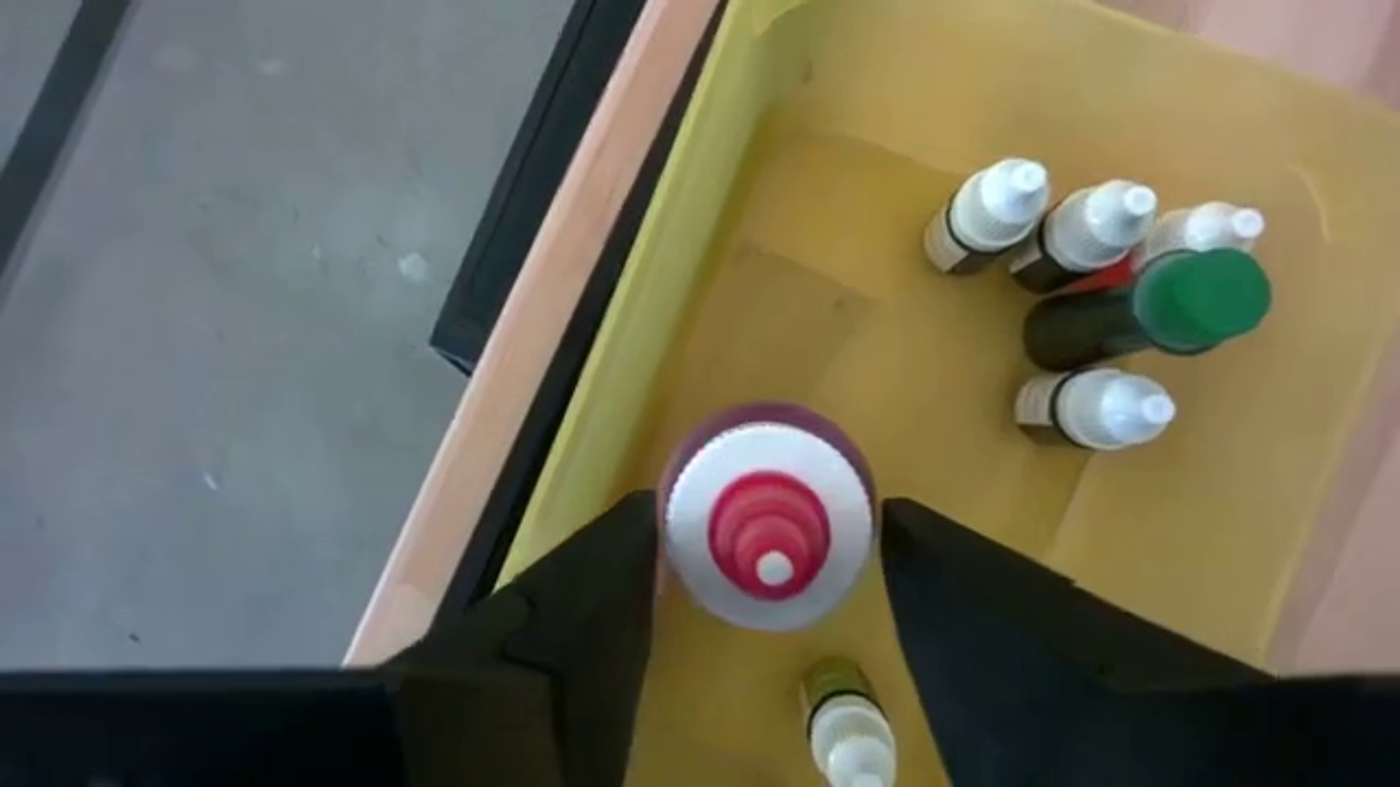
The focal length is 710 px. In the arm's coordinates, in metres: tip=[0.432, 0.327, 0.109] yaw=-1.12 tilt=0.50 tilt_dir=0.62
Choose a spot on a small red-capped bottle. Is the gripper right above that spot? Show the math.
Small red-capped bottle: at (764, 521)
Going straight down, the gripper lands at: (771, 524)
Gap right in the picture: about -0.001 m
Gap up in the picture: about 0.000 m
Picture right, in the arm's axes = (cos(yaw), sin(yaw)) = (cos(-1.12), sin(-1.12)) = (0.436, -0.900)
Picture up, in the arm's axes = (-sin(yaw), cos(yaw)) = (0.900, 0.436)
Move = gap right * picture right + gap up * picture up = -0.001 * (0.436, -0.900) + 0.000 * (0.900, 0.436) = (0.000, 0.001) m
Target = tip + move = (0.432, 0.327) + (0.000, 0.001) = (0.432, 0.328) m
Length of the move = sqrt(0.000^2 + 0.001^2) = 0.001 m
Lined up (within 0.02 m)? 0.001 < 0.02, so yes
